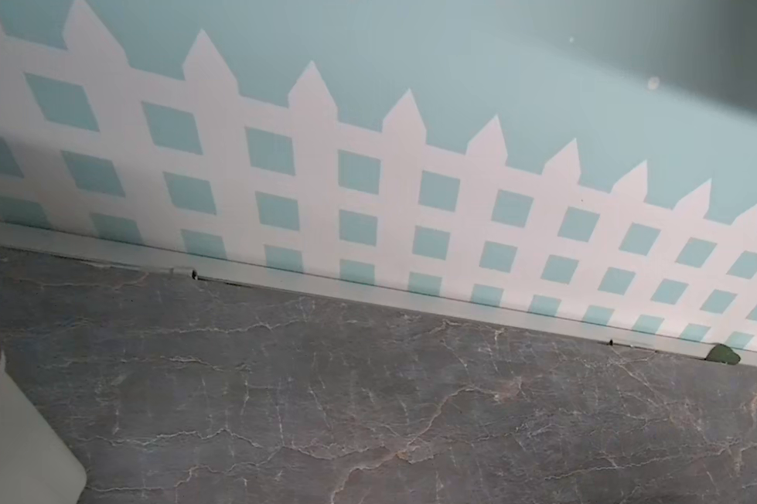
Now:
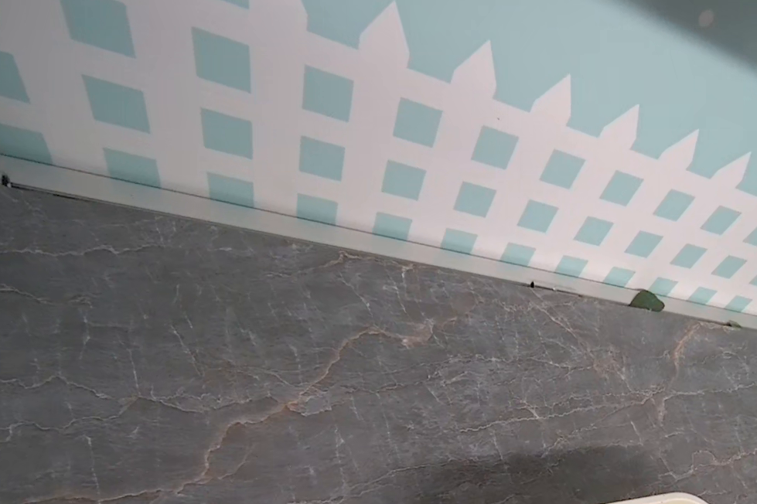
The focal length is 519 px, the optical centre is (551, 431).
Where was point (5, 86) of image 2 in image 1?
[201, 204]
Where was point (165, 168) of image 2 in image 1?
[308, 257]
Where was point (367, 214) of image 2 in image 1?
[466, 286]
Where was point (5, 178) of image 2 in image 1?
[194, 273]
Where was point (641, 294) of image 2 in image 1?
[717, 348]
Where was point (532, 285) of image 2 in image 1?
[611, 343]
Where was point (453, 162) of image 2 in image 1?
[541, 239]
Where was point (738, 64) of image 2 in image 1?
out of view
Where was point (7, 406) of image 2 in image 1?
[188, 452]
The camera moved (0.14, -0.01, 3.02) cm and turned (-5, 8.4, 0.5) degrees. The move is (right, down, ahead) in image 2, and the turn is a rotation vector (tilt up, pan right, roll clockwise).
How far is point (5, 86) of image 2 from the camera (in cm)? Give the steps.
In image 1: (201, 204)
Lens distortion: small, but non-square pixels can throw off triangulation
Estimated depth ≈ 31.0 cm
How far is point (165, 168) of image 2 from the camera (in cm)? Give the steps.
In image 1: (308, 257)
Lens distortion: small, but non-square pixels can throw off triangulation
Estimated depth ≈ 37.1 cm
